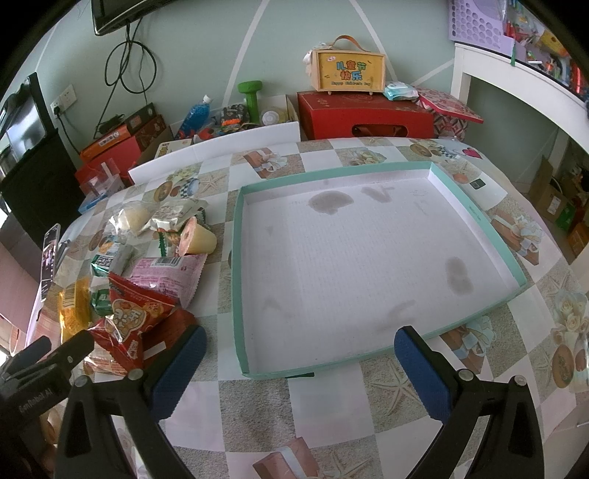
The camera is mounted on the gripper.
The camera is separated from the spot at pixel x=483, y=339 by 15.5 cm.
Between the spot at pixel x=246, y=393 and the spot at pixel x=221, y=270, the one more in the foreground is the spot at pixel x=246, y=393.
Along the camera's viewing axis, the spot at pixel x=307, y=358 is 17.6 cm out.
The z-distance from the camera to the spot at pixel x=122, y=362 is 13.5 cm.
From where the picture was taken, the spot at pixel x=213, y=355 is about 18.5 cm away.
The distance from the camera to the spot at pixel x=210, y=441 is 13.6 cm.
